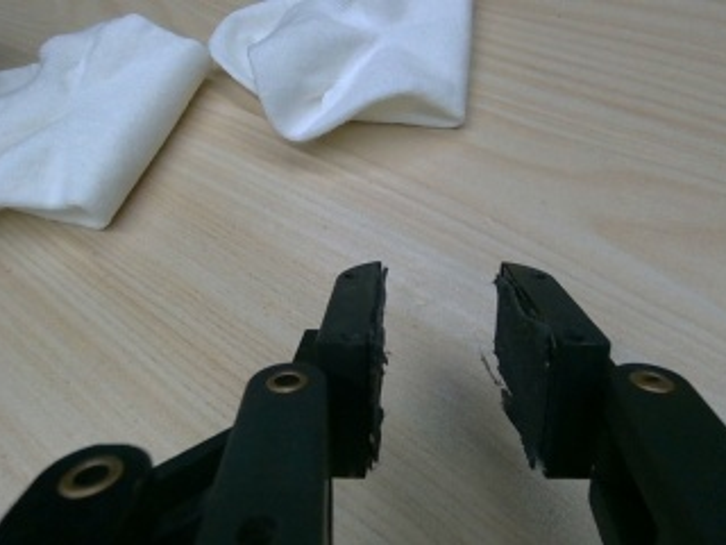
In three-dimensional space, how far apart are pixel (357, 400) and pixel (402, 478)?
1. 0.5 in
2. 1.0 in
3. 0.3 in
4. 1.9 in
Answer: 4
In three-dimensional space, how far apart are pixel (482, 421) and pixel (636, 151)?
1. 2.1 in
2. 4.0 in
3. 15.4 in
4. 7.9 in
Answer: 2
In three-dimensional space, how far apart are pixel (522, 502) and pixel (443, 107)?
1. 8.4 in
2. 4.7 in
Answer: 2
